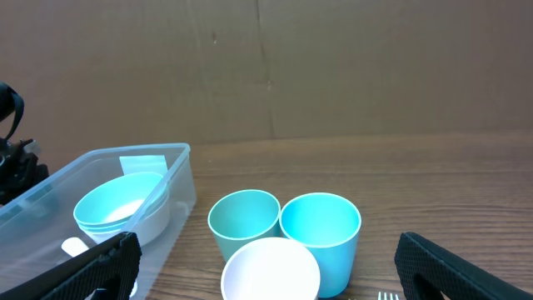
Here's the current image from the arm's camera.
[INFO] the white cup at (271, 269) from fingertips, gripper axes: Right 0.2 in, down 4.4 in and forward 3.5 in
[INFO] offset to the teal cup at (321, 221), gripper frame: Right 2.4 in, down 4.9 in and forward 6.5 in
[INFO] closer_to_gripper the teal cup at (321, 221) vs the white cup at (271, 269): The white cup
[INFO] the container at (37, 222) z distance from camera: 13.6 in
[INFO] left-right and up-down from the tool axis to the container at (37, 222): Left 11.6 in and down 6.3 in
